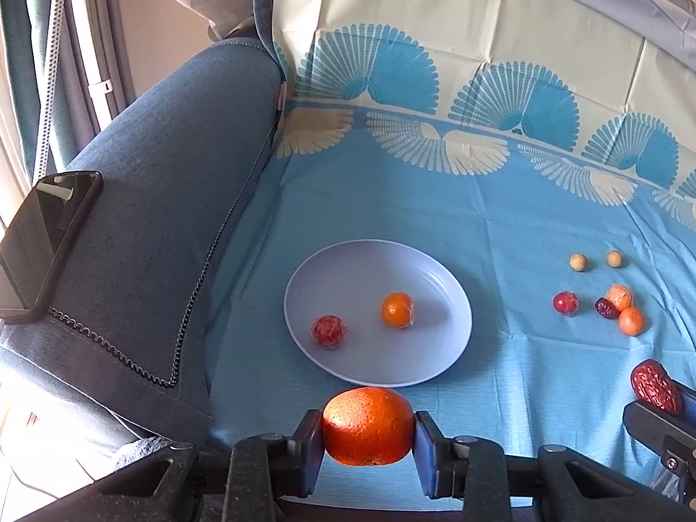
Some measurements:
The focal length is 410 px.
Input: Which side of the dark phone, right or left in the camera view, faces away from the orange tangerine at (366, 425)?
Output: left
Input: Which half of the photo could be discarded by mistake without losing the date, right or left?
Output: left
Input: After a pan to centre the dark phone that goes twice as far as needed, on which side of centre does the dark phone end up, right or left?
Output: right
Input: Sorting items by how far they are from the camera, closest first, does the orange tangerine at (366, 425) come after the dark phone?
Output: no
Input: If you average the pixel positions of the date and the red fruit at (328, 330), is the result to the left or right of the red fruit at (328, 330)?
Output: right
